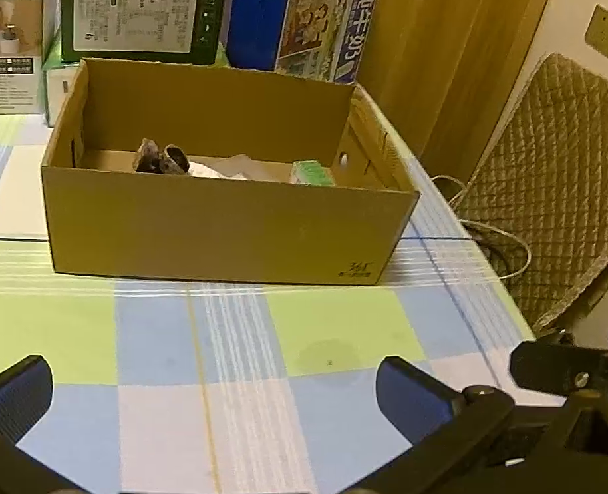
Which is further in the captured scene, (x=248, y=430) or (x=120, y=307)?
(x=120, y=307)

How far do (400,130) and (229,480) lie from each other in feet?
3.007

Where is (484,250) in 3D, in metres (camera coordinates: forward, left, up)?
(1.146, -0.439, -0.010)

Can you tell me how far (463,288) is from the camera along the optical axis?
22.75 inches

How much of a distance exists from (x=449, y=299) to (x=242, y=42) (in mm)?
446

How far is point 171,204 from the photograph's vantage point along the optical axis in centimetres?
40.2

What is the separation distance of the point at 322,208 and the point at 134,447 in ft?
0.838

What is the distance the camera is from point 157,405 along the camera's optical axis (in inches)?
14.66

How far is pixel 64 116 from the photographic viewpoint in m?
0.412

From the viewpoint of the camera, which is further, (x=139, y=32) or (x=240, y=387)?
(x=139, y=32)

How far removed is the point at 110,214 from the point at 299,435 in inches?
9.63

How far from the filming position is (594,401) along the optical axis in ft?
0.283

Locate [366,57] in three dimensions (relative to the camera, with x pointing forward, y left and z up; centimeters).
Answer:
(93.5, -13.5, 37.3)

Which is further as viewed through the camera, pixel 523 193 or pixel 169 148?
pixel 523 193

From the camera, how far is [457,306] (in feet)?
1.817

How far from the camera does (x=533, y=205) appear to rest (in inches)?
39.41

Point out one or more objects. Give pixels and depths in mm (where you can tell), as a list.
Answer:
- quilted chair (568, 190): 918 mm
- green carton (142, 7): 529 mm
- open cardboard box (222, 234): 438 mm
- small green packet (312, 174)
- blue milk carton (302, 17): 646 mm

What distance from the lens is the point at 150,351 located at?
1.339ft
